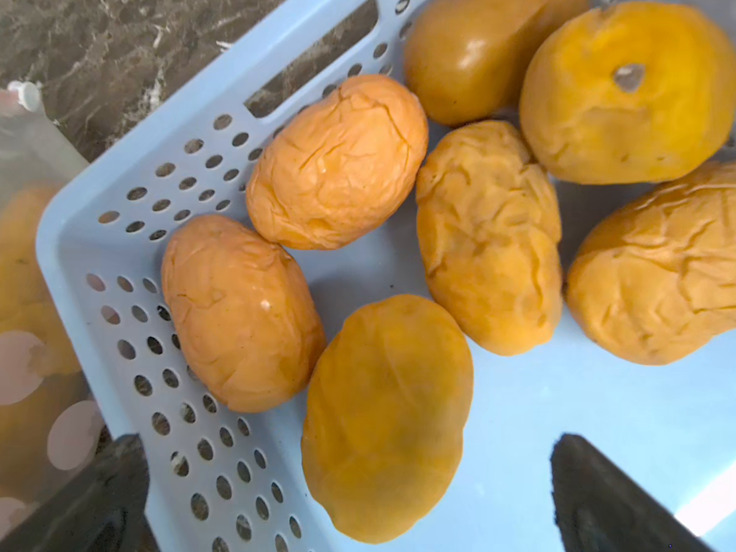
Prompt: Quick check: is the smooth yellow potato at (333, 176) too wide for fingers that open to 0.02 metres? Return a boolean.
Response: True

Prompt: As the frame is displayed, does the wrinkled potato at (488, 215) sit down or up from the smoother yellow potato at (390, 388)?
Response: up

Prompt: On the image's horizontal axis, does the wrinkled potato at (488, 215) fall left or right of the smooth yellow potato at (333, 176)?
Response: right

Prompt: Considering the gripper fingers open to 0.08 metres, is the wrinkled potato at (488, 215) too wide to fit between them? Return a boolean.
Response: False

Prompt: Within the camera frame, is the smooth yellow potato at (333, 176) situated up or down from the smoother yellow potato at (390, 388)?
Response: up

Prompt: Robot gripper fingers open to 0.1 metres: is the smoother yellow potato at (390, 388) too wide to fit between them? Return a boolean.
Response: False

